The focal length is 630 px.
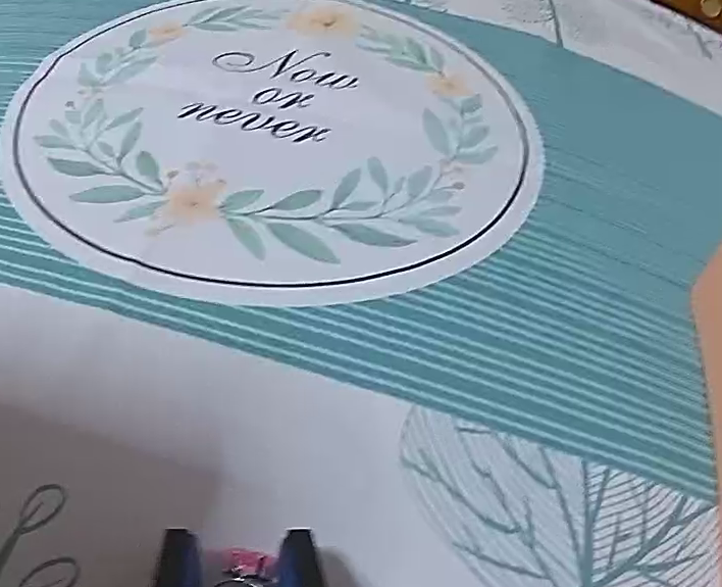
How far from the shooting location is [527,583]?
0.420 feet

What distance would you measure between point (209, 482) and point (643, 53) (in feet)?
1.109

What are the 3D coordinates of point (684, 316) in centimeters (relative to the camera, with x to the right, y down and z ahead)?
(11.0, 0.3, 19.1)

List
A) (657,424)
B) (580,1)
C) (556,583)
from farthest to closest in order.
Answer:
(580,1) > (657,424) > (556,583)

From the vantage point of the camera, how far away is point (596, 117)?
260 mm

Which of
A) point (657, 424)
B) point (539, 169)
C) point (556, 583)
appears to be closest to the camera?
point (556, 583)

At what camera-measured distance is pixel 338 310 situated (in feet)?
0.552

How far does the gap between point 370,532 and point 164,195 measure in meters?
0.120

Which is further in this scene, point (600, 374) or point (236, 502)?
point (600, 374)

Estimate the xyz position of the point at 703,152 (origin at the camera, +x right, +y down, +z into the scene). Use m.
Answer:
(0.166, -0.072, 0.264)

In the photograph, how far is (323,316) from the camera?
0.166 metres

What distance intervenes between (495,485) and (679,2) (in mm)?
878

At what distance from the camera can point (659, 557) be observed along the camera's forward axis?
0.137m

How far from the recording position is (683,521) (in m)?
0.144

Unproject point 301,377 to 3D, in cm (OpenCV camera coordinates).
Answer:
(-1.5, 2.1, 15.3)

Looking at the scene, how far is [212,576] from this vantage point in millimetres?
119

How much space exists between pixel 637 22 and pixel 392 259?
30.6cm

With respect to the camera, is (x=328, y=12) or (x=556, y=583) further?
(x=328, y=12)

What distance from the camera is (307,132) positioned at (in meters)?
0.218

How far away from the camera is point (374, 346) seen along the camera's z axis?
0.534 ft

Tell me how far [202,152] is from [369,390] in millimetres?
103

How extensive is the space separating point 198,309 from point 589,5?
13.33 inches

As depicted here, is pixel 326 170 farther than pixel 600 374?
Yes
